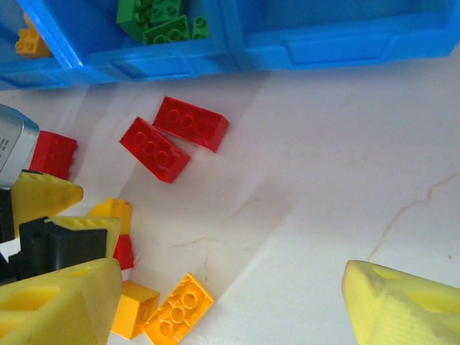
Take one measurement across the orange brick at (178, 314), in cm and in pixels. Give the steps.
True size ≈ 3.1 cm
Opposite edges: (164, 302), (192, 326)
Size in pixels = sqrt((192 - 164)^2 + (326 - 302)^2) = 37 px
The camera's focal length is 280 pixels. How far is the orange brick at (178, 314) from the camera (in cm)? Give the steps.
Depth = focal length * true size / size in pixels = 280 * 3.1 / 37 = 23.5 cm
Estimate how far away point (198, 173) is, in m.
0.267
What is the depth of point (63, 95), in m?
0.337
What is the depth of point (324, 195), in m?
0.230
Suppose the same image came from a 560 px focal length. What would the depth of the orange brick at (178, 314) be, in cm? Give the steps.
Depth = focal length * true size / size in pixels = 560 * 3.1 / 37 = 46.9 cm
